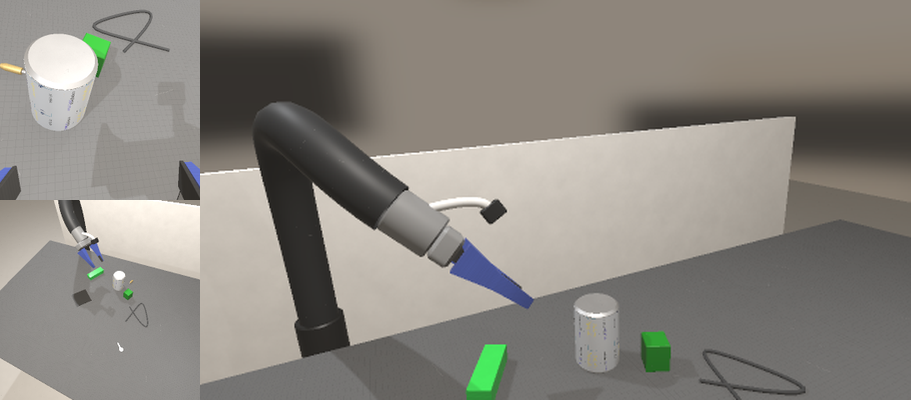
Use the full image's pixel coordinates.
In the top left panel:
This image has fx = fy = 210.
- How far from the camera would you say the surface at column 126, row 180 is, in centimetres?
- Close to 27.5 cm.
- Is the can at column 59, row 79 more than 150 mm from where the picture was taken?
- yes
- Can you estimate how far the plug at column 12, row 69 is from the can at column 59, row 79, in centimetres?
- Best guess: 14.7 cm.
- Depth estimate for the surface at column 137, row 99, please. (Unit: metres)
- The depth is 0.343 m.
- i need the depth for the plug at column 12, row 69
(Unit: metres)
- I'd say 0.315 m.
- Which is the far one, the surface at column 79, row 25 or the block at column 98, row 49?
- The surface at column 79, row 25 is the more distant one.
